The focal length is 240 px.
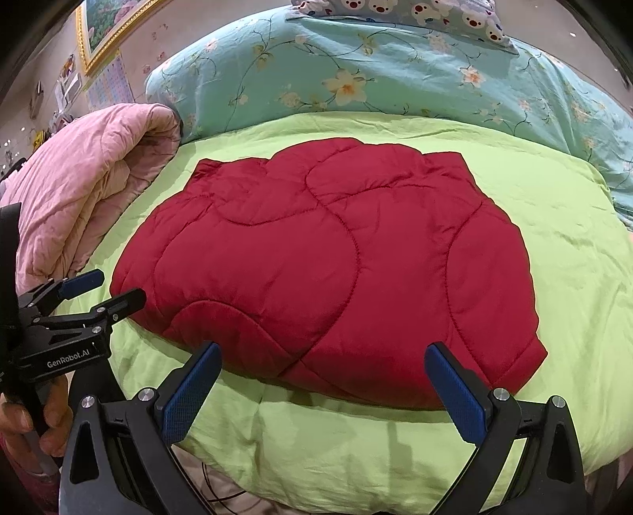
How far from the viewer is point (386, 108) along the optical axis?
49.9cm

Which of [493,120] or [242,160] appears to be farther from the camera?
[493,120]

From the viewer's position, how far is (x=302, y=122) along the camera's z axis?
0.55 m

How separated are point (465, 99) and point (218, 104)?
680 millimetres

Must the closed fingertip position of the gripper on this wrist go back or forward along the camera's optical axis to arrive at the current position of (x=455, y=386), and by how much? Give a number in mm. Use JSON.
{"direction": "back", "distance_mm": 53}

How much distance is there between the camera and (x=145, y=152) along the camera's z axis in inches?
23.11

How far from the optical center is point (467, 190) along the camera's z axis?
0.22 metres

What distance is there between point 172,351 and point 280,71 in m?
0.65

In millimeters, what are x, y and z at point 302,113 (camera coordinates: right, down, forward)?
(-48, -425, 556)

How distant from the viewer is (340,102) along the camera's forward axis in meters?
0.52

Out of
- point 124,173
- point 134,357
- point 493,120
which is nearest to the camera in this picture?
point 134,357

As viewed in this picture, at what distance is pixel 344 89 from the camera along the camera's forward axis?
482mm

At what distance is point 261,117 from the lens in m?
0.58

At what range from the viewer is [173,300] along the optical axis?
0.19m

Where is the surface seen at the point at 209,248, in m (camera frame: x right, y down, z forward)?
(-0.097, -0.020, 0.198)

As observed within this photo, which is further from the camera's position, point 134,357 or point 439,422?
point 134,357

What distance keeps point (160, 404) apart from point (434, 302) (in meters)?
0.15

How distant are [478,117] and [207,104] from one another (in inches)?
30.04

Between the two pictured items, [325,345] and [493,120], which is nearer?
[325,345]

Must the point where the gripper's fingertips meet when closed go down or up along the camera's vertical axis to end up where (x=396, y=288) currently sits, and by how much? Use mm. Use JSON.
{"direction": "up", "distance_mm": 25}

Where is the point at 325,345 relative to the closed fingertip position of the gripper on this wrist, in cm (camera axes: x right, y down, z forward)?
(0.2, 1.0, 2.0)

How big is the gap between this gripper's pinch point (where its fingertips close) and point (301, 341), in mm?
29

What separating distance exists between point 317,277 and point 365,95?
553mm

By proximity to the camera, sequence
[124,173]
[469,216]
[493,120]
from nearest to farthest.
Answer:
[469,216], [493,120], [124,173]

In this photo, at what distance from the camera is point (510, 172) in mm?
352

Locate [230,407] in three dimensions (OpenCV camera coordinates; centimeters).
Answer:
(-9.3, 13.9, 21.0)

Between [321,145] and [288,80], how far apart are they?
378 millimetres
